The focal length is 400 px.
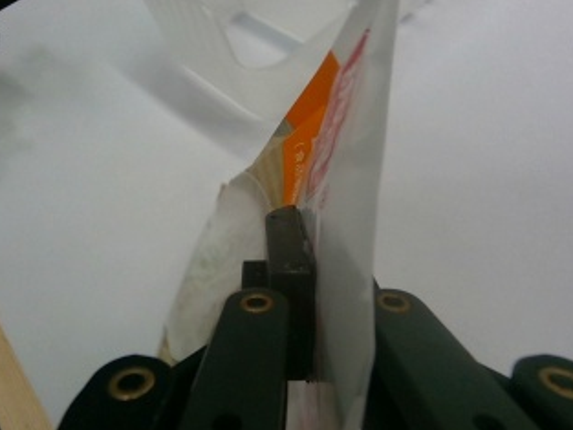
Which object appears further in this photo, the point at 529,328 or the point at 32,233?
the point at 32,233

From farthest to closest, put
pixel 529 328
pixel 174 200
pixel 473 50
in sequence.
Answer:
pixel 473 50 → pixel 174 200 → pixel 529 328

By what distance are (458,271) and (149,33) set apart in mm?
332

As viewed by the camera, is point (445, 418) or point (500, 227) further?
point (500, 227)

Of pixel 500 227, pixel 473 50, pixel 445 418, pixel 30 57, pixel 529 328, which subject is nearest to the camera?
pixel 445 418

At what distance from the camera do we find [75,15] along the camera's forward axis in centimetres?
40.0

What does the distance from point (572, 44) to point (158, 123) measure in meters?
0.299

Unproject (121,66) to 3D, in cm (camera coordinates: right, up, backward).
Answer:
(-14.7, 13.2, -34.4)

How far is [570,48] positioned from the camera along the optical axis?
0.282m

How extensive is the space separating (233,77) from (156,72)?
0.108 metres

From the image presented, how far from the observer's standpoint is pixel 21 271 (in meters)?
0.249

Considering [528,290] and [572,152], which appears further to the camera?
[572,152]

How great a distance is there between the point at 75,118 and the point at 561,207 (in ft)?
1.135

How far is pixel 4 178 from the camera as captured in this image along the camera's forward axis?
295mm

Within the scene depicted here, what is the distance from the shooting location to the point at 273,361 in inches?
2.24

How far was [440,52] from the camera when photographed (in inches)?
11.73

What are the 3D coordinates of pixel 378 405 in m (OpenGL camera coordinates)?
(0.014, -0.030, -0.064)

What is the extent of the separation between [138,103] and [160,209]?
0.110 meters

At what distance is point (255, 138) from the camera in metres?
0.280

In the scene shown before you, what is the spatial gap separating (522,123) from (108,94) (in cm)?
31.0

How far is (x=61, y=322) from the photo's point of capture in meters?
0.227

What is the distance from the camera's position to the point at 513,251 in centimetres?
21.7

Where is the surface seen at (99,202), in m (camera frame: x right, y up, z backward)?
(-0.130, 0.009, -0.269)
